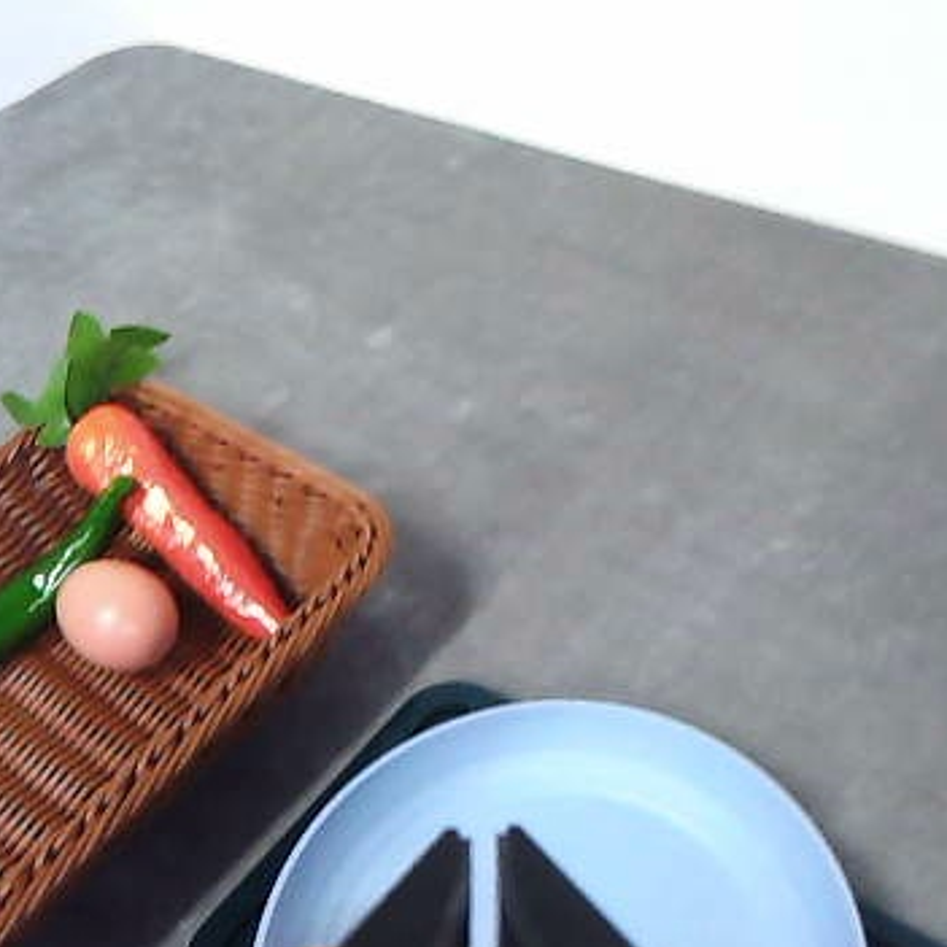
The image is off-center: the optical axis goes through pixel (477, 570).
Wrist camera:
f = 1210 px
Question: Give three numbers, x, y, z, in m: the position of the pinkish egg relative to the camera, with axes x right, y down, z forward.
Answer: (-0.146, 0.017, 0.495)

